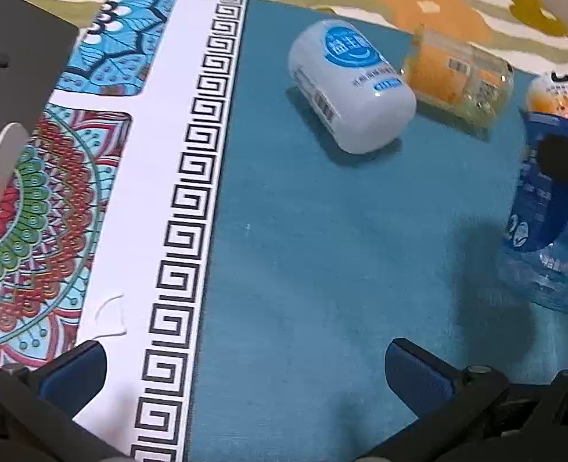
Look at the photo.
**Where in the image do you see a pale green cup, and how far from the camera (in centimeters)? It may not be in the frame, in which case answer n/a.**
n/a

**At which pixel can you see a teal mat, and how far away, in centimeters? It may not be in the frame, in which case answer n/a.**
(x=312, y=249), 25.7 centimetres

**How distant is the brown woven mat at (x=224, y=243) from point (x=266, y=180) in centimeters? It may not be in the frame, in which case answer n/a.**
n/a

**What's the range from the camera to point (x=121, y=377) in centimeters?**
20.1 centimetres

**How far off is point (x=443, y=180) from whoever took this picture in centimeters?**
30.1 centimetres

